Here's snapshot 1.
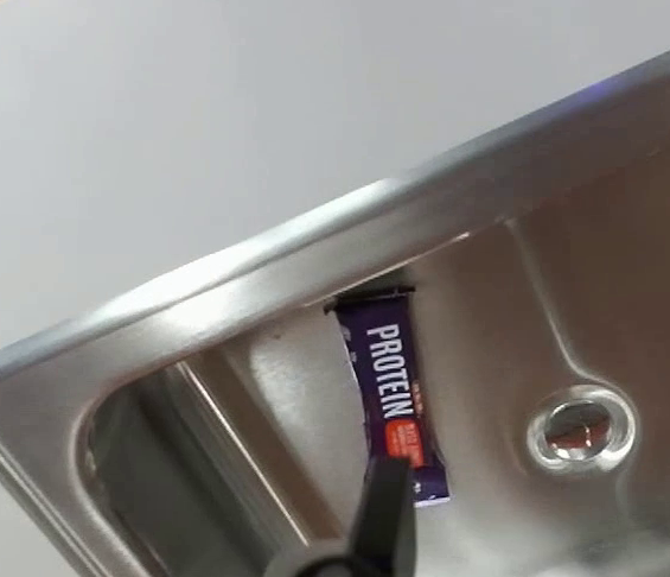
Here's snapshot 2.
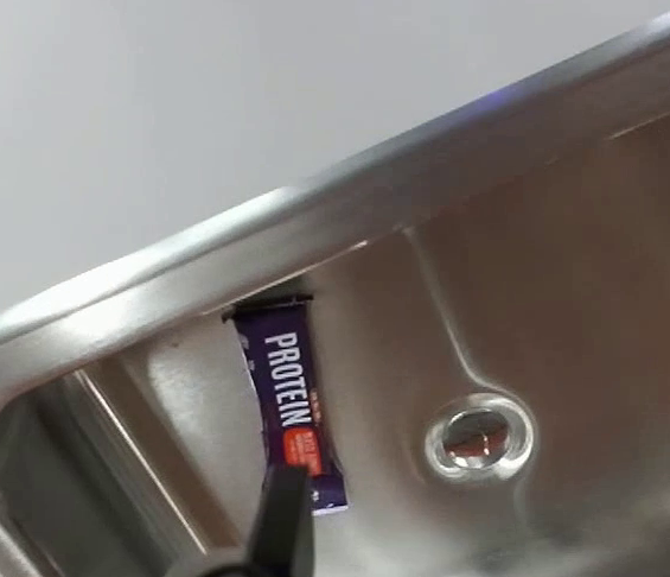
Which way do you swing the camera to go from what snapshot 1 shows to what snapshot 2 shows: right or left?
Right
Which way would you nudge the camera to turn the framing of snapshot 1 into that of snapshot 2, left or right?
Right
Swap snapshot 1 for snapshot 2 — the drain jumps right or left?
Left
